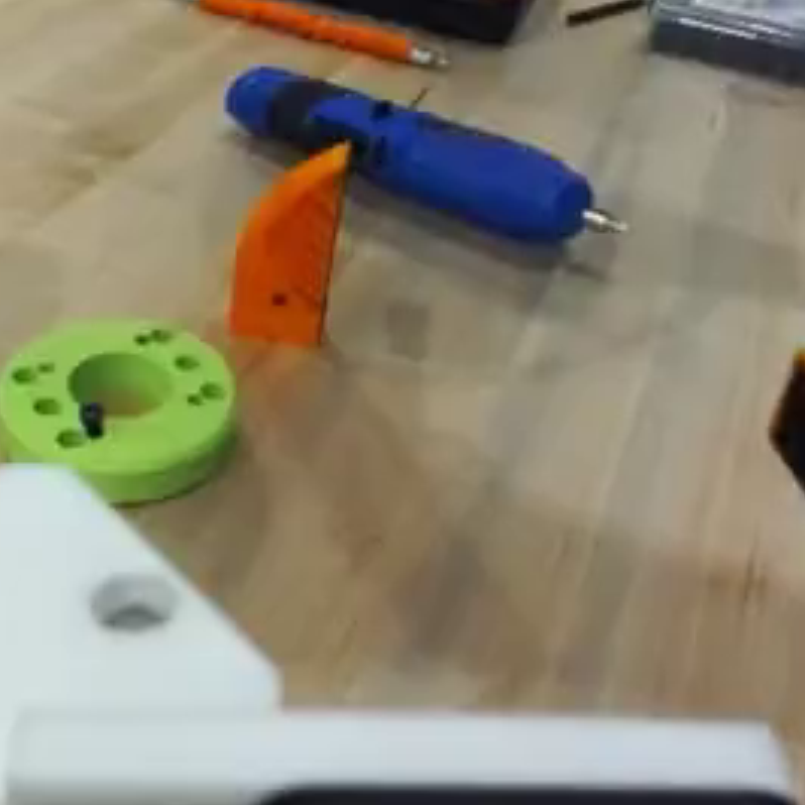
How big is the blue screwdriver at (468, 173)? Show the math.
True span ≈ 22.3 cm
Opposite edges: (231, 84), (625, 232)
Span in the image = √((625 − 231)² + (232 − 84)²) = 421 px
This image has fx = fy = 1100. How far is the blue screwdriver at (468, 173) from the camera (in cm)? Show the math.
Distance from the camera = focal length × true span / span in the image = 1100 × 22.3 / 421 = 58.3 cm
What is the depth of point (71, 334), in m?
0.426
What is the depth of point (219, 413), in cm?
39.7
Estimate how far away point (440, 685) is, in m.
0.338
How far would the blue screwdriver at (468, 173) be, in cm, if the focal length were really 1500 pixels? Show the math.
Distance from the camera = focal length × true span / span in the image = 1500 × 22.3 / 421 = 79.5 cm
